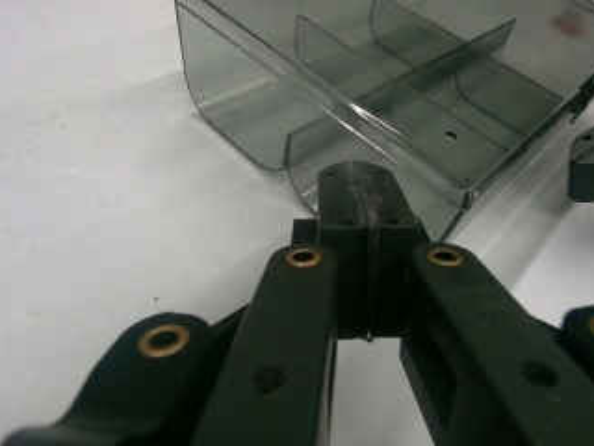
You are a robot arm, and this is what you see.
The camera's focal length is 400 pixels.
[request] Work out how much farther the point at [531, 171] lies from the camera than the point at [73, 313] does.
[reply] roughly 0.065m
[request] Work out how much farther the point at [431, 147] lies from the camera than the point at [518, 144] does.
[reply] roughly 0.061m
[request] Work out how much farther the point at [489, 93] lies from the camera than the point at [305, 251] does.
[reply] roughly 0.132m
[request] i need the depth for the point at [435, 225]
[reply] roughly 0.103m
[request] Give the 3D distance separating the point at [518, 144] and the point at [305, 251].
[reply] roughly 0.081m
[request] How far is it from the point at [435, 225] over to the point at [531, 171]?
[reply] roughly 0.111m
